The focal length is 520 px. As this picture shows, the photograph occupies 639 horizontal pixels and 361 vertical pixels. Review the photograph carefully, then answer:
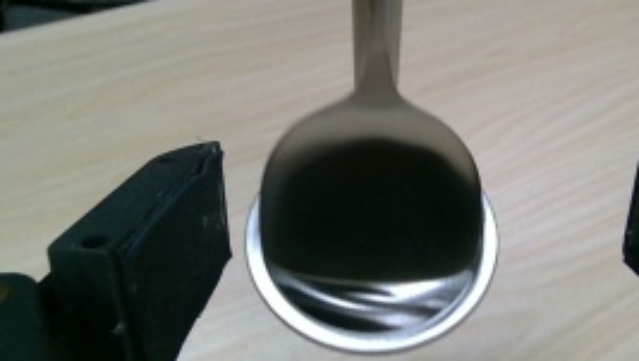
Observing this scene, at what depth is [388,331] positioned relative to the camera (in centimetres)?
27.2

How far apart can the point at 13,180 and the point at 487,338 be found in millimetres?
305

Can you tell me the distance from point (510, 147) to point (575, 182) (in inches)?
1.90

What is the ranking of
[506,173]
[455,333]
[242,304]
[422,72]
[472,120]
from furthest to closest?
[422,72]
[472,120]
[506,173]
[242,304]
[455,333]

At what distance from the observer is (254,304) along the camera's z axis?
290 mm

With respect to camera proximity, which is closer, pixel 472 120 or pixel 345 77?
pixel 472 120

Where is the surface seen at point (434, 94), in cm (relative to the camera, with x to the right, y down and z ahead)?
(8.4, -6.3, 37.2)

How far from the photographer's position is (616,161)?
32.5 centimetres

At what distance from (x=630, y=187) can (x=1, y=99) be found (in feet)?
1.44

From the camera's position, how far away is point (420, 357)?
265 mm

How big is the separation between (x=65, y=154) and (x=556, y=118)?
334 mm

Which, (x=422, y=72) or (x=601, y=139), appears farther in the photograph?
(x=422, y=72)

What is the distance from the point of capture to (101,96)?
39.5cm

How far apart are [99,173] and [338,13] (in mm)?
223

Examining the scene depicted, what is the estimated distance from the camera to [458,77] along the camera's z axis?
382mm

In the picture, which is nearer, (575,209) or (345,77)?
(575,209)

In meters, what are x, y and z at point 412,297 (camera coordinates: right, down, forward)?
(0.051, 0.064, 0.280)

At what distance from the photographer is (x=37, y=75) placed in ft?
1.36

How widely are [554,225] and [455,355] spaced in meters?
0.10

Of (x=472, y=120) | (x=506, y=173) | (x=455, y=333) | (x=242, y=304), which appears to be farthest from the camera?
(x=472, y=120)

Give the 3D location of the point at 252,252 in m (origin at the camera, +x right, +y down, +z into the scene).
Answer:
(-0.037, 0.041, 0.305)

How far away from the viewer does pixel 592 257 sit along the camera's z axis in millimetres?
287

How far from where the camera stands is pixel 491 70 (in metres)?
0.38
